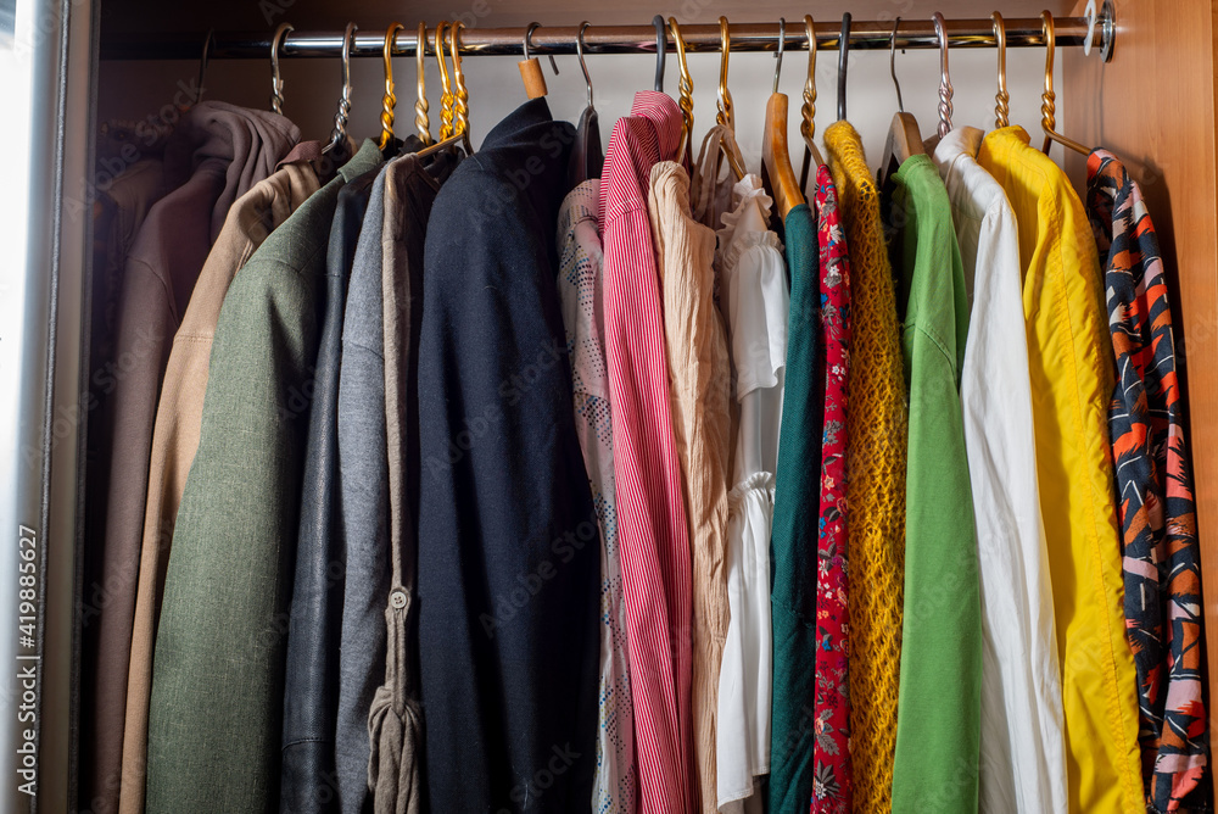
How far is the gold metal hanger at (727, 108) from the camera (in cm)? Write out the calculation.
Edge pixels: (720, 17), (739, 180)
Real span ≈ 19.7 cm
Span in pixels = √((739 − 720)² + (180 − 17)²) = 164 px
Focal length ≈ 790 px
Depth = focal length × real span / span in pixels = 790 × 19.7 / 164 = 94.9 cm
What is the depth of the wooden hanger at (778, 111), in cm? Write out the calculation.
Edge pixels: (781, 25), (803, 203)
Real span ≈ 21.1 cm
Span in pixels = √((803 − 781)² + (203 − 25)²) = 179 px
Depth = focal length × real span / span in pixels = 790 × 21.1 / 179 = 93.1 cm
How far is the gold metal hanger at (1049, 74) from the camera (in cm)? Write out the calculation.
Edge pixels: (1050, 12), (1059, 143)
Real span ≈ 15.7 cm
Span in pixels = √((1059 − 1050)² + (143 − 12)²) = 131 px
Depth = focal length × real span / span in pixels = 790 × 15.7 / 131 = 94.7 cm
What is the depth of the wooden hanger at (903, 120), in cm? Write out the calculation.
Edge pixels: (898, 18), (882, 186)
Real span ≈ 19.9 cm
Span in pixels = √((898 − 882)² + (186 − 18)²) = 169 px
Depth = focal length × real span / span in pixels = 790 × 19.9 / 169 = 93.0 cm
